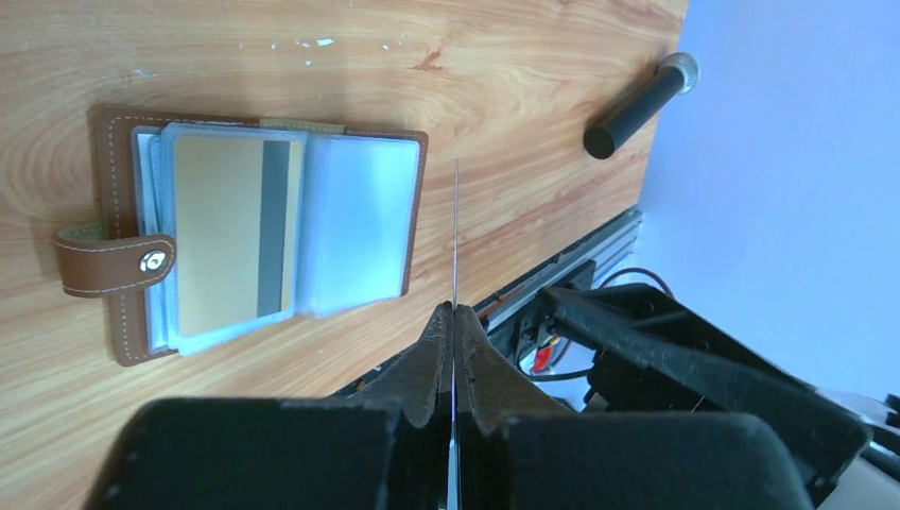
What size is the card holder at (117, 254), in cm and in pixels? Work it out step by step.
Actual size ≈ 15.9 cm
Edges: (59, 231), (411, 256)
Size in the image = √((411 − 59)² + (256 − 231)²) = 353 px
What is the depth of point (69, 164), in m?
0.15
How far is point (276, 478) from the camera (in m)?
0.03
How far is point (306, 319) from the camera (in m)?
0.26
